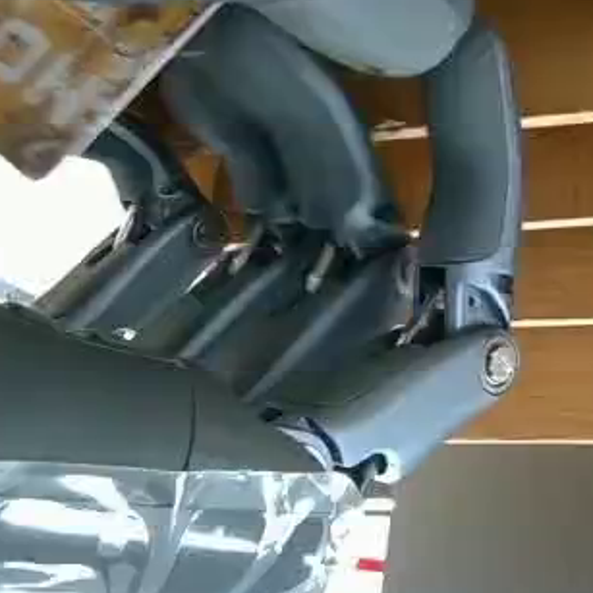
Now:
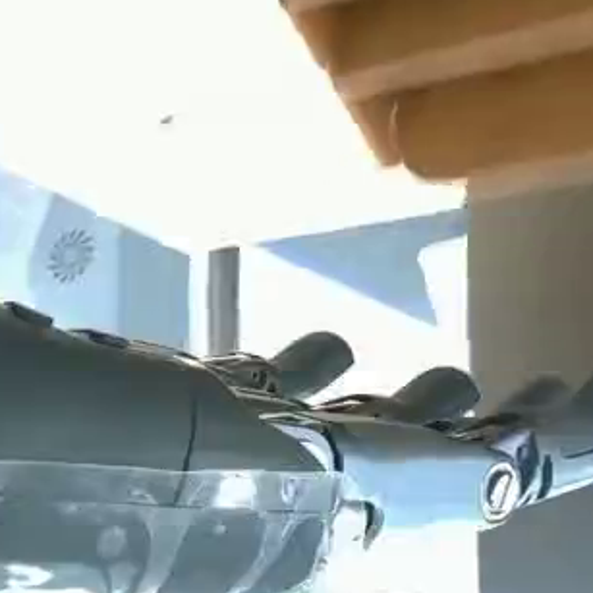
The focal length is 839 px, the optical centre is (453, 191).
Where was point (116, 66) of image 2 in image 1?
[85, 192]
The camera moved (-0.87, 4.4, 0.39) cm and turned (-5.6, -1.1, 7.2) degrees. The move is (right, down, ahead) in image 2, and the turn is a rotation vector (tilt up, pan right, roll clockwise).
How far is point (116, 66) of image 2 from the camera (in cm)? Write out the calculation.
In image 1: (85, 192)
Lens distortion: small
With the camera's turn undone = (85, 192) rotated by (5.6, 1.1, -7.2) degrees = (101, 155)
Shift in y = 155 - 66 = 89 px
Pixels from centre = 155 - 191 = -36 px
Depth = (focal length · move down - pixels from centre · move ahead) / shift = (839 · 4.4 - (-36) · 0.39) / 89 = (3691.6 - (-14.04)) / 89 = 3705.64 / 89 = 41.6 cm
